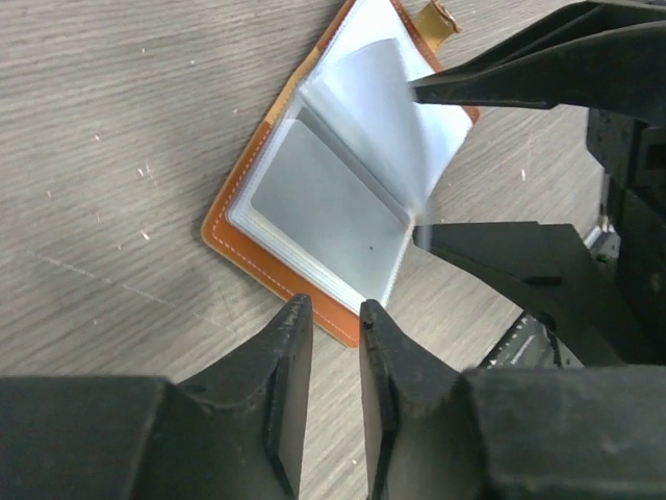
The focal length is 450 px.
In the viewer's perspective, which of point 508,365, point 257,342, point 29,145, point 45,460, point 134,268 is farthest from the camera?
point 508,365

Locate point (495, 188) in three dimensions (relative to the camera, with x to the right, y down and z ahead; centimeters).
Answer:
(11.5, -4.4, 31.5)

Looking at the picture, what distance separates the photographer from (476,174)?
0.976 feet

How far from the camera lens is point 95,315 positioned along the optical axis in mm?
149

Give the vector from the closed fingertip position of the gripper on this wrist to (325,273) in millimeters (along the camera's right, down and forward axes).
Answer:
(-4, -9, 48)

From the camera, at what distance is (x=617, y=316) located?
159 millimetres

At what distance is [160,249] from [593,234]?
42.6 centimetres

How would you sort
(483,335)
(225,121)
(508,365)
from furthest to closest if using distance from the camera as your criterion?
(508,365)
(483,335)
(225,121)

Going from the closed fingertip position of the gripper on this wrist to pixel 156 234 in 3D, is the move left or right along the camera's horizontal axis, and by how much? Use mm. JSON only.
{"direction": "left", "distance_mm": 63}

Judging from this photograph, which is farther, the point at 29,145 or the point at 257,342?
the point at 29,145

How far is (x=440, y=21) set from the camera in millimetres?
239

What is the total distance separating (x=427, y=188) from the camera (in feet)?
0.80

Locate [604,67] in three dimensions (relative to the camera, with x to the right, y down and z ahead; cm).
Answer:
(7.4, -5.0, 12.1)

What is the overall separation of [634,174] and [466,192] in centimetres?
13.8

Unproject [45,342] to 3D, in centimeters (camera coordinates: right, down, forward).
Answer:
(-8.9, 2.9, 14.0)

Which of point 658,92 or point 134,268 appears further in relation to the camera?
point 134,268

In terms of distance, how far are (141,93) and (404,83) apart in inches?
5.01

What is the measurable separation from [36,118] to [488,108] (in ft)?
0.87

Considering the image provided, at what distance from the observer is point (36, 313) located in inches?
5.46

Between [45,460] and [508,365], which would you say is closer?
[45,460]

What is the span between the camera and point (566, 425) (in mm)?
32

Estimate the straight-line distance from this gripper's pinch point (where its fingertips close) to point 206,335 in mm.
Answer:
58

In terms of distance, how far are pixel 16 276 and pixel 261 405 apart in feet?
0.36

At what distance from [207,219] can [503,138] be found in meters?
0.24

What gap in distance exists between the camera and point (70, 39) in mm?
143

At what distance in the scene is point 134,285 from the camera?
0.16 meters

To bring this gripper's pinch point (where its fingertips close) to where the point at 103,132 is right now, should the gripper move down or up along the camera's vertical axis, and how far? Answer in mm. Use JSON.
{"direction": "up", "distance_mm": 57}
